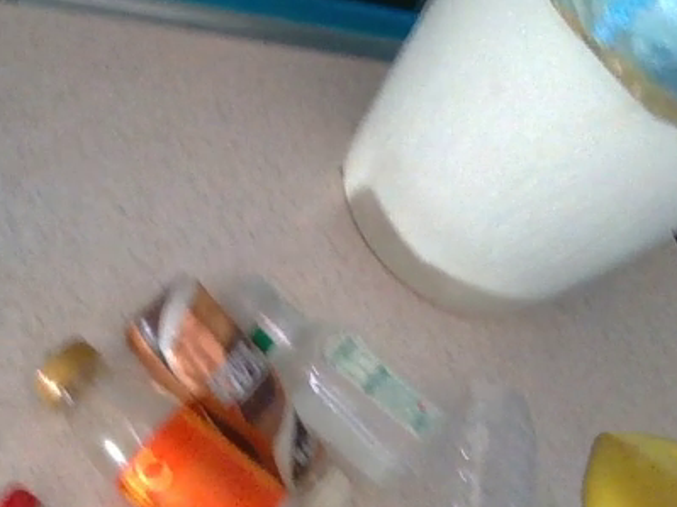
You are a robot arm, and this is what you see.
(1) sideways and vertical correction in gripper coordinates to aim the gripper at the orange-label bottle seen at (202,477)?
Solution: left 3.4 cm; down 19.8 cm
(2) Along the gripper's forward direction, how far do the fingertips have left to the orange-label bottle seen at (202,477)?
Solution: 18.0 cm
